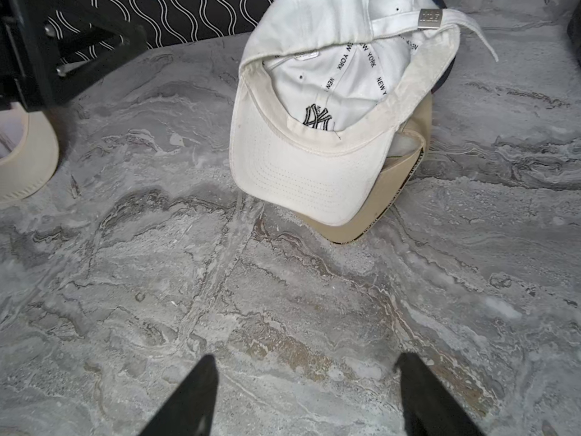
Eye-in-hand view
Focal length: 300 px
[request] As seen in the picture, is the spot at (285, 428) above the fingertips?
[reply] no
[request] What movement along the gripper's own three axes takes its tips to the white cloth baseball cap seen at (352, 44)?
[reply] right: 3.9cm, up: 8.2cm, forward: 27.8cm
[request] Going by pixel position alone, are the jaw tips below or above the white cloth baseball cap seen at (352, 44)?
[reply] below
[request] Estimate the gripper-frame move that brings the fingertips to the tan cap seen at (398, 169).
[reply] right: 8.5cm, down: 2.4cm, forward: 22.5cm
